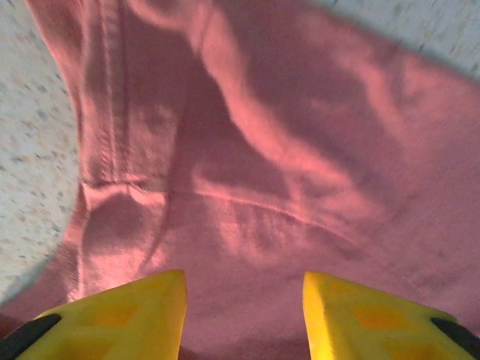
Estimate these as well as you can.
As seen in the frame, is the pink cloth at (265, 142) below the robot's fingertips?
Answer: no
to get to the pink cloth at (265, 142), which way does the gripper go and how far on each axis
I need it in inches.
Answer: right 0.4, up 1.0, forward 2.7
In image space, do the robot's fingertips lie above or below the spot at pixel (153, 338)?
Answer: above
